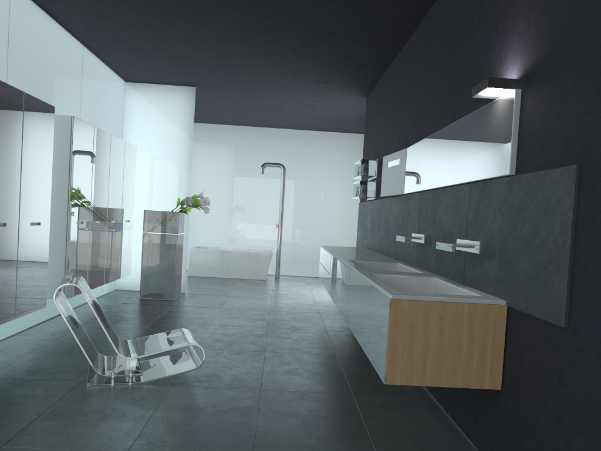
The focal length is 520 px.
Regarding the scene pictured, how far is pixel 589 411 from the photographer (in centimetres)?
235

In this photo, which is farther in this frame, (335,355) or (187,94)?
(187,94)

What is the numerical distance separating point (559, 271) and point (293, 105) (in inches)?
338

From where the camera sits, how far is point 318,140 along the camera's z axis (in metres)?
13.4

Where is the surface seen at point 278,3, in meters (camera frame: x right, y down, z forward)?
(-0.23, -2.49, 5.55)

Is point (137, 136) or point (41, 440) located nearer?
point (41, 440)

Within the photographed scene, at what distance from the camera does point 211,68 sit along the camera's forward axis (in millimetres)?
8210

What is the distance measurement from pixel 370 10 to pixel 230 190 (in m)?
8.24

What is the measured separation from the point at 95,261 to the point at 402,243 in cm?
423

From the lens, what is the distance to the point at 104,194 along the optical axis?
7445mm

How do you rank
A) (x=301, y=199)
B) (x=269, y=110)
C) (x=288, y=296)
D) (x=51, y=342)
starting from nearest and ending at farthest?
(x=51, y=342)
(x=288, y=296)
(x=269, y=110)
(x=301, y=199)

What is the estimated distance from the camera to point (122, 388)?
14.3 ft

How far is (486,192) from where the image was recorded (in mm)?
3625

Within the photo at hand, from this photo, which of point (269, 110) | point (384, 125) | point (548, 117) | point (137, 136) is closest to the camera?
point (548, 117)

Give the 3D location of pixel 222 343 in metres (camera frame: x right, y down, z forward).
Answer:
(-0.91, 1.25, 6.10)

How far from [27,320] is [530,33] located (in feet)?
19.7

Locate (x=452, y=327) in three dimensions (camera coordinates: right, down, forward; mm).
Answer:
(935, 562, 3209)

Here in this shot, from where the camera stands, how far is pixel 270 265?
13.4 m

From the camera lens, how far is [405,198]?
6015 millimetres

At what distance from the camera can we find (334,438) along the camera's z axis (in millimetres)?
3628

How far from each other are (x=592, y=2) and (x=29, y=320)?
6.35 m

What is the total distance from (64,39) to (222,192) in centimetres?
681

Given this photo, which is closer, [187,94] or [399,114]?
[399,114]
